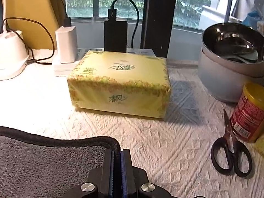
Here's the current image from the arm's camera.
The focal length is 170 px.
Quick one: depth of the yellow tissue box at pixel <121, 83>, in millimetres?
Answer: 186 millimetres
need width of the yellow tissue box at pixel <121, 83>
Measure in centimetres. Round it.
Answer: 12 centimetres
